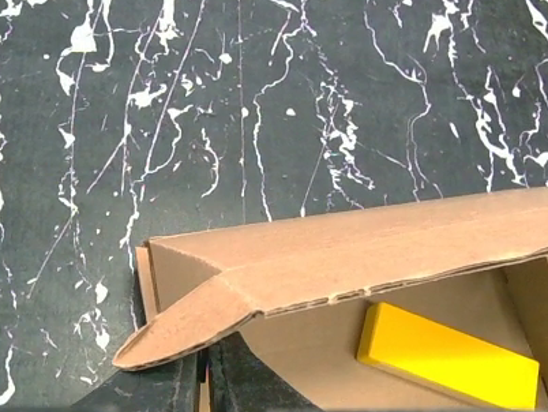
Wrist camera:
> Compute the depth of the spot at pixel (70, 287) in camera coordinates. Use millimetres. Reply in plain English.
The spot at pixel (70, 287) appears at a camera distance of 239 mm.
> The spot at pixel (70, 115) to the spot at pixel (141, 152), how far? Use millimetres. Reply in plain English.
The real-world distance between the spot at pixel (70, 115) and the spot at pixel (141, 152) is approximately 42 mm.
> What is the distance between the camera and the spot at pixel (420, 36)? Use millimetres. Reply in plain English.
The spot at pixel (420, 36) appears at a camera distance of 363 mm.
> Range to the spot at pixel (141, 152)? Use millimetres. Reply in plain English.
In camera coordinates, the spot at pixel (141, 152) has a depth of 276 mm.
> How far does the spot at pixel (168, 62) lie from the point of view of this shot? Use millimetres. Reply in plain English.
The depth of the spot at pixel (168, 62) is 302 mm.
